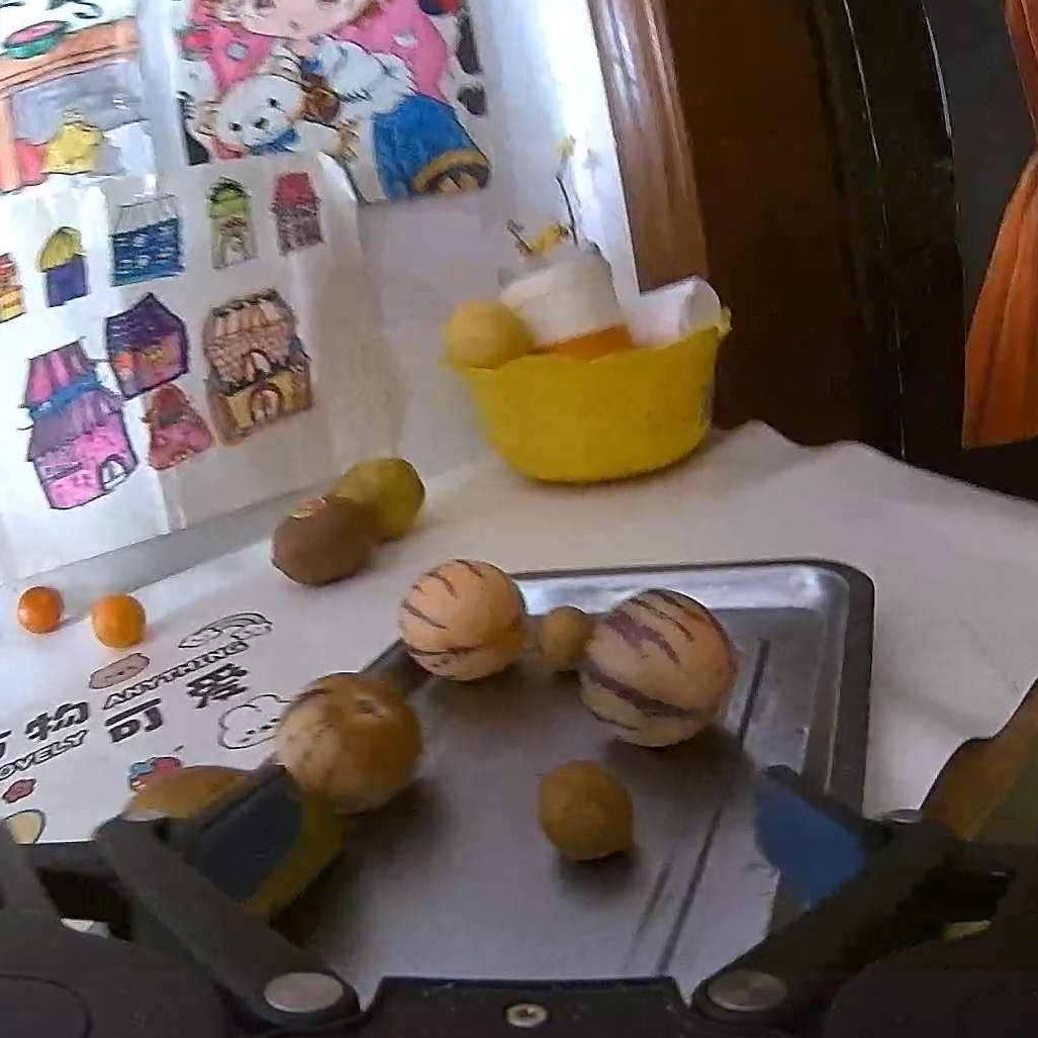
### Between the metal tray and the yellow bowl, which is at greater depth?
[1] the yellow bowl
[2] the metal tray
1

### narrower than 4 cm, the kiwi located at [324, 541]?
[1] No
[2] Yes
1

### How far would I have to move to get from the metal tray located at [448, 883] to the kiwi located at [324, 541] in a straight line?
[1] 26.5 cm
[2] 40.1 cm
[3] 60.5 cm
1

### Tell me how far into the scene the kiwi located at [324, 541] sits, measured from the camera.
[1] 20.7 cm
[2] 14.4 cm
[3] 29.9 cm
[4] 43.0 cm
4

